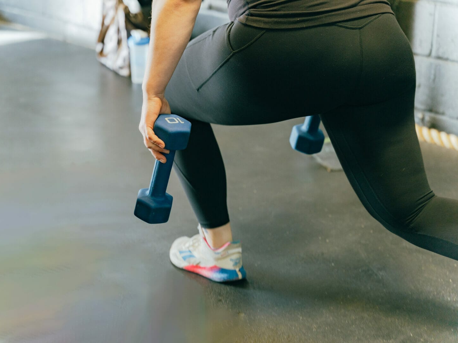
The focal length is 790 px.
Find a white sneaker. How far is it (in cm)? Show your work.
Location: (208, 258)
Edge pixels: (170, 248), (245, 269)
Span in pixels = √((245 − 170)² + (269 − 248)²) = 78 px
Actual span ≈ 17.8 cm
Depth = focal length × actual span ÷ span in pixels = 790 × 17.8 ÷ 78 = 180.3 cm
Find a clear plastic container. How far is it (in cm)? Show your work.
Location: (138, 54)
Edge pixels: (137, 83), (139, 30)
Span in pixels = √((139 − 137)² + (83 − 30)²) = 53 px
Actual span ≈ 23.1 cm
Depth = focal length × actual span ÷ span in pixels = 790 × 23.1 ÷ 53 = 344.3 cm
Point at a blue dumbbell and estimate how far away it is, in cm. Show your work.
Location: (161, 172)
Edge pixels: (149, 223), (176, 116)
Span in pixels = √((176 − 149)² + (223 − 116)²) = 110 px
Actual span ≈ 21.4 cm
Depth = focal length × actual span ÷ span in pixels = 790 × 21.4 ÷ 110 = 153.7 cm
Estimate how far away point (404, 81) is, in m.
1.437
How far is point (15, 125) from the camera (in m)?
2.743
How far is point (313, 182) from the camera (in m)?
2.369
